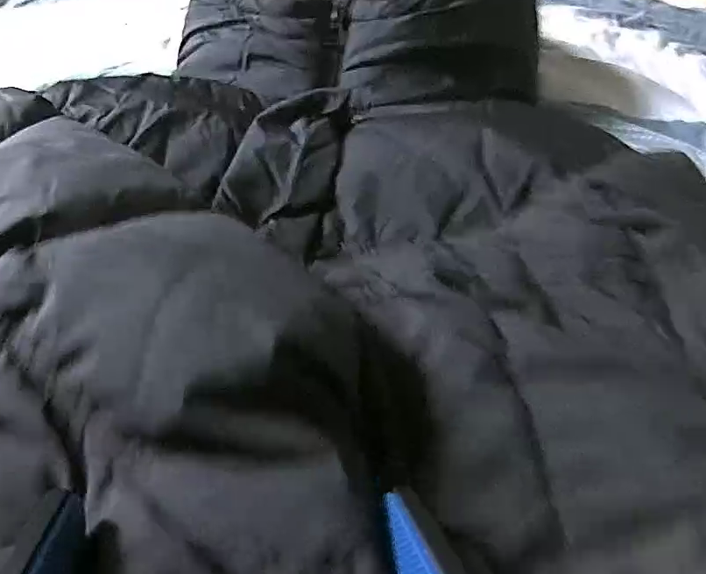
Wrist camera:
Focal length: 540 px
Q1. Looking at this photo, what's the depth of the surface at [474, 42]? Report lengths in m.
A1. 0.35

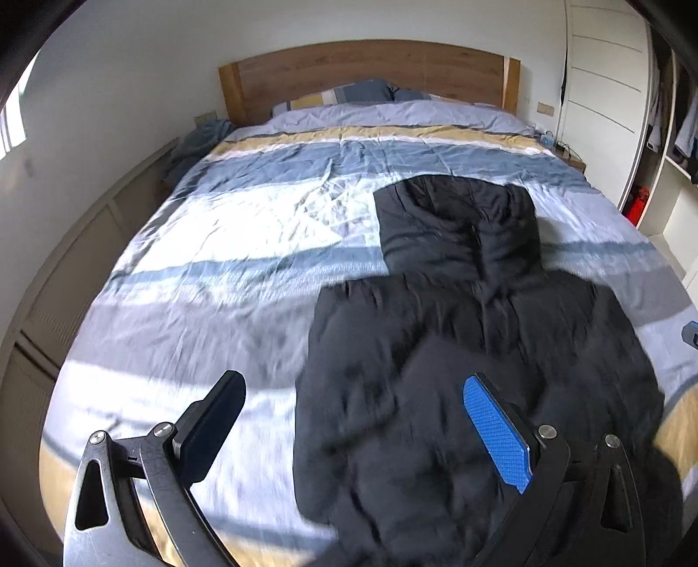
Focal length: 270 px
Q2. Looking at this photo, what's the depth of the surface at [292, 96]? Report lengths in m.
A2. 1.21

